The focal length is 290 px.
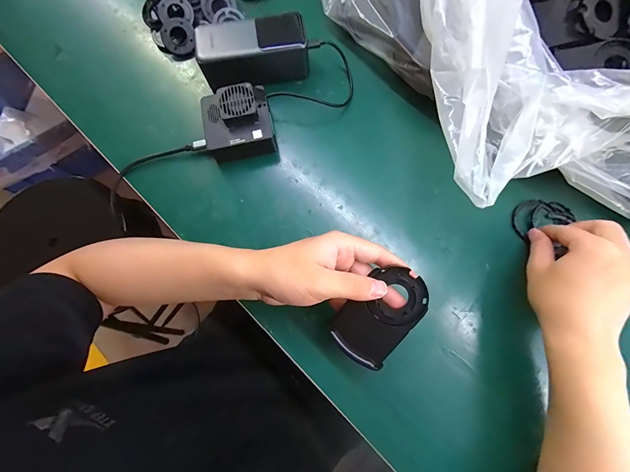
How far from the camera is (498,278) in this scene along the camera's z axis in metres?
0.317

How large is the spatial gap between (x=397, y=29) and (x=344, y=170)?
164 mm

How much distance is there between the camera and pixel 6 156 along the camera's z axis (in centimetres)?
100.4

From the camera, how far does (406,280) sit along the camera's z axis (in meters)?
0.247

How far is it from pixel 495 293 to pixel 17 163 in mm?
1485

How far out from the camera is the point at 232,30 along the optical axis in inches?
13.47

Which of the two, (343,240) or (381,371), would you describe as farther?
(381,371)

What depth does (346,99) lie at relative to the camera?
0.374 meters

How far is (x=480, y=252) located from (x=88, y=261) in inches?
16.78

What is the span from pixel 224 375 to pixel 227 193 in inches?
8.92

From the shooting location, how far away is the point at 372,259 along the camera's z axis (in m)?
0.250

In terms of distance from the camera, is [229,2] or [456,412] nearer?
[456,412]

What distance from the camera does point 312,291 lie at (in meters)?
0.221

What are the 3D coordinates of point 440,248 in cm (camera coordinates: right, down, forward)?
(14.1, 1.4, 32.8)

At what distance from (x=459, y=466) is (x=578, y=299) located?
7.33 inches

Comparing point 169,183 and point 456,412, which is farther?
point 169,183

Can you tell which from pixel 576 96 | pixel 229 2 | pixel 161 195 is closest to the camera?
pixel 576 96

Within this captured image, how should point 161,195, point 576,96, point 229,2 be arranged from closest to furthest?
point 576,96 → point 161,195 → point 229,2

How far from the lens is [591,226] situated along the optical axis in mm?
276

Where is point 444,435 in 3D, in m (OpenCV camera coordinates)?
(0.124, 0.191, 0.279)

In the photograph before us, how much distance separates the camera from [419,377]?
0.294 metres

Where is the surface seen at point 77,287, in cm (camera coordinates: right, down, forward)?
(-24.4, 5.3, 29.9)

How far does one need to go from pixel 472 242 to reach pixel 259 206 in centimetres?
24.8
